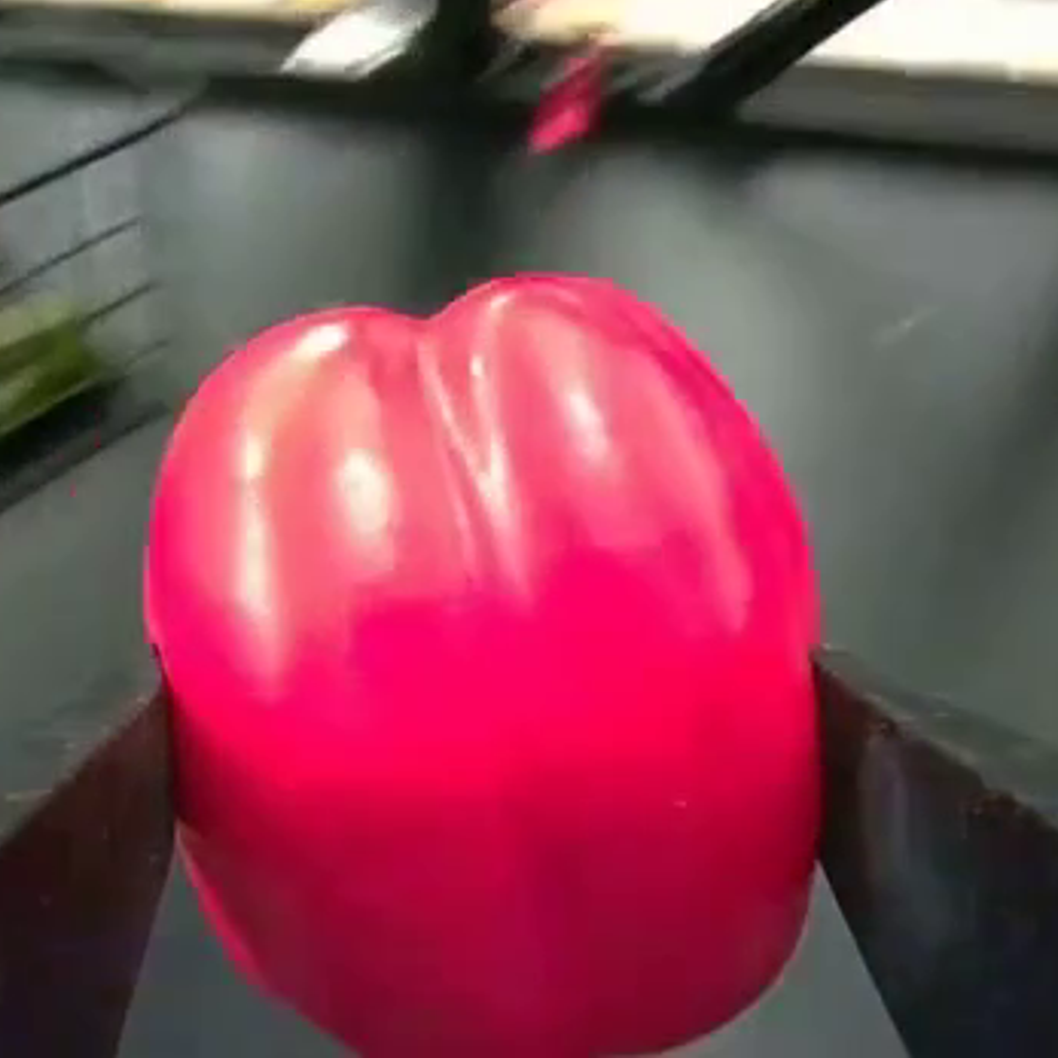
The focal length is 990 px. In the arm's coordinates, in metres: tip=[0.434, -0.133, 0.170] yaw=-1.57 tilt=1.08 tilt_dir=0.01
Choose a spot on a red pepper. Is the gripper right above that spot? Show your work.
Red pepper: pixel (477, 580)
Where the gripper would land: (493, 691)
Gap right in the picture ≈ -0.003 m
Gap up in the picture ≈ -0.004 m
Picture right, in the arm's axes = (cos(yaw), sin(yaw)) = (cos(-1.57), sin(-1.57)) = (0.001, -1.000)
Picture up, in the arm's axes = (-sin(yaw), cos(yaw)) = (1.000, 0.001)
Move = gap right * picture right + gap up * picture up = -0.003 * (0.001, -1.000) + (-0.004) * (1.000, 0.001) = (-0.004, 0.003) m
Goal = tip + move = (0.434, -0.133) + (-0.004, 0.003) = (0.430, -0.130) m
Distance to move = sqrt((-0.004)^2 + 0.003^2) = 0.005 m
Lined up (within 0.02 m)? 0.005 < 0.02, so yes
